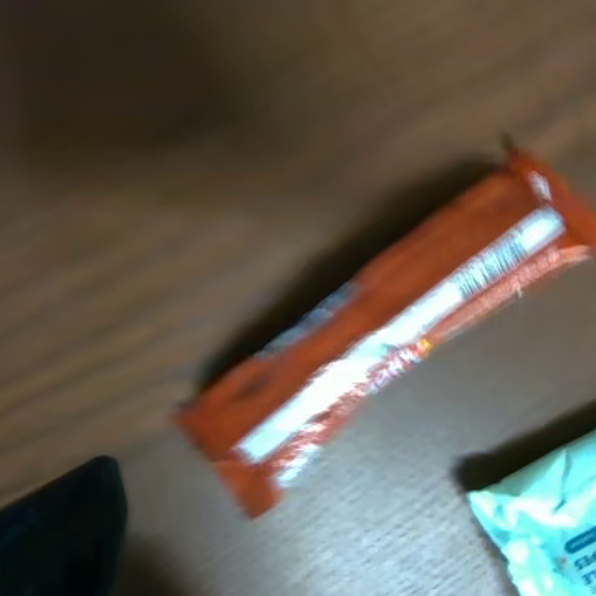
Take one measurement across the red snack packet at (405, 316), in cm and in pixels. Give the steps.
True size ≈ 16.8 cm
Opposite edges: (214, 466), (569, 190)
Apparent size = √((569 − 214)² + (466 − 190)²) = 450 px
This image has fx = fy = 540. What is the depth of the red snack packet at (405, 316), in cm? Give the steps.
Depth = focal length × true size / apparent size = 540 × 16.8 / 450 = 20.2 cm
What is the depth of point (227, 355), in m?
0.205
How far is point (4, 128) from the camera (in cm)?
18.3
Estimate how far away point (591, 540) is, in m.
0.219
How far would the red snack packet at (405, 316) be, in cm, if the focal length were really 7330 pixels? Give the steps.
Depth = focal length × true size / apparent size = 7330 × 16.8 / 450 = 273.7 cm
